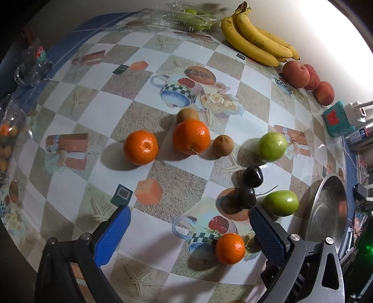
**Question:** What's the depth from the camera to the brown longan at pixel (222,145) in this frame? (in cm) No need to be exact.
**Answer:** 16

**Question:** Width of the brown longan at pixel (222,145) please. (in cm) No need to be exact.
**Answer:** 3

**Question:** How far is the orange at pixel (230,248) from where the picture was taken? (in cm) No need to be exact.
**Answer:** 12

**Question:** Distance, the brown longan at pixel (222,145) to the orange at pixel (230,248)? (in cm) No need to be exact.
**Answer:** 11

